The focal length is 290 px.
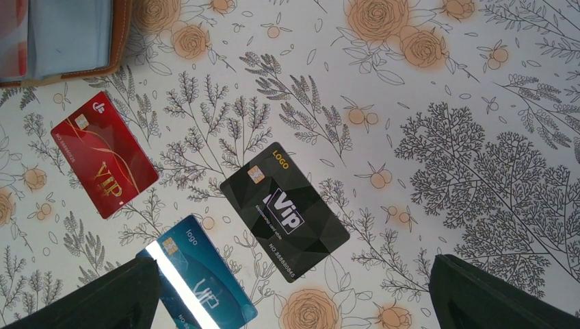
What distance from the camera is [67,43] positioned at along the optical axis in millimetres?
222

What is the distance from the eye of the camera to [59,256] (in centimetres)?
22.0

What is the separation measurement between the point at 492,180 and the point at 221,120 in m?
0.193

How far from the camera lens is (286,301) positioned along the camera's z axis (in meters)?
0.201

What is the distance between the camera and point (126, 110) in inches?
8.88

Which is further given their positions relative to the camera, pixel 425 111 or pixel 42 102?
pixel 42 102

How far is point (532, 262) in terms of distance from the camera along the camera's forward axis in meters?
0.189

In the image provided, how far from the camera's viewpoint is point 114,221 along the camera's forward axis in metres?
0.218

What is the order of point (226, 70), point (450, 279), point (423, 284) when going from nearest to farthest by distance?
1. point (450, 279)
2. point (423, 284)
3. point (226, 70)

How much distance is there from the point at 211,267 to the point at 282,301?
55 mm

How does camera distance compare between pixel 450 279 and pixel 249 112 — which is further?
pixel 249 112

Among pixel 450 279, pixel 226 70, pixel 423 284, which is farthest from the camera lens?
pixel 226 70

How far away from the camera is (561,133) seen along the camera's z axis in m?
0.194

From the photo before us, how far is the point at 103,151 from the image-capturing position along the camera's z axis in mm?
224

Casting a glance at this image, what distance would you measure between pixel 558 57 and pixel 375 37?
0.405 ft

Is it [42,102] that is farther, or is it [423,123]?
[42,102]

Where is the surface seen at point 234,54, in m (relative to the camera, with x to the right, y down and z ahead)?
(-0.043, -0.085, 0.221)

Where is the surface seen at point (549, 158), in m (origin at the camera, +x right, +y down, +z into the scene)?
(0.172, -0.006, 0.193)

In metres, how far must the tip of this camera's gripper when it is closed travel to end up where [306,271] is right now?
0.114

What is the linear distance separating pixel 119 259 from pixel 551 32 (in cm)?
34.6

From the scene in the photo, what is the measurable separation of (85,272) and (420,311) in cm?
24.1

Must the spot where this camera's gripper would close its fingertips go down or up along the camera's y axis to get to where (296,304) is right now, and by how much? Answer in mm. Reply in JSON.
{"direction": "down", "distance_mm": 60}

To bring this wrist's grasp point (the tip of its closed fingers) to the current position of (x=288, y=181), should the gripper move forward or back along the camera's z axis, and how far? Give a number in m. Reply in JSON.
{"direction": "forward", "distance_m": 0.113}

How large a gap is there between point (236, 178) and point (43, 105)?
0.559ft

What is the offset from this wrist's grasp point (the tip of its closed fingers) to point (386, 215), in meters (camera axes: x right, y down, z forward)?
(0.063, -0.001, 0.105)

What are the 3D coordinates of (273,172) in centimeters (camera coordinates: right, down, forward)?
(-1.3, 0.4, 21.0)

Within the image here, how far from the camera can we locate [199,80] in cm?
22.2
